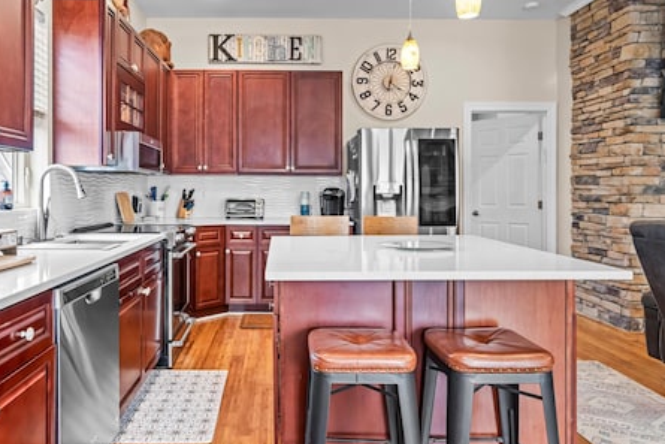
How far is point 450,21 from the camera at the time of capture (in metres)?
5.38

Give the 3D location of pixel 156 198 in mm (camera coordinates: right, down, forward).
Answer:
(-1772, -240, 4996)

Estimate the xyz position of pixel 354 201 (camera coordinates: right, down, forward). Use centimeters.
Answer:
(19, -20, 478)

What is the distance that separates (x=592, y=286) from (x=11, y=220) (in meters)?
4.68

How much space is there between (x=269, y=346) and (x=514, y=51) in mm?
3946

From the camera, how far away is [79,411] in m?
1.81

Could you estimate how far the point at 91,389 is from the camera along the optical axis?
6.28 ft

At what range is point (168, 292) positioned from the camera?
3.22m

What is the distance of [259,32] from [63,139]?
287 cm

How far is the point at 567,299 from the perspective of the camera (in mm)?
2121

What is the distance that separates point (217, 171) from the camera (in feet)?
15.9

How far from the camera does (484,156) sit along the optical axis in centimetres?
564

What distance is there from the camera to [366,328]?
79.4 inches

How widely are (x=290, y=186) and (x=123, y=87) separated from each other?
237 centimetres

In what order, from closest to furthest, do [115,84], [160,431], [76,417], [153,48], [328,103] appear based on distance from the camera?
[76,417] → [160,431] → [115,84] → [153,48] → [328,103]

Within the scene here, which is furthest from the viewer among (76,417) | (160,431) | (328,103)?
(328,103)

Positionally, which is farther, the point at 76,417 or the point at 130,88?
the point at 130,88

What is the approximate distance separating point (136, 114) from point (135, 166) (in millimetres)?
593

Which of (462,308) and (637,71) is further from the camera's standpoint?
(637,71)

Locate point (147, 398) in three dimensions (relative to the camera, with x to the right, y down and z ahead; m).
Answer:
(-1.03, 0.97, 2.79)

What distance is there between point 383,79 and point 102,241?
352cm

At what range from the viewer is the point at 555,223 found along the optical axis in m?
5.52

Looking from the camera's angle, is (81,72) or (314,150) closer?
(81,72)
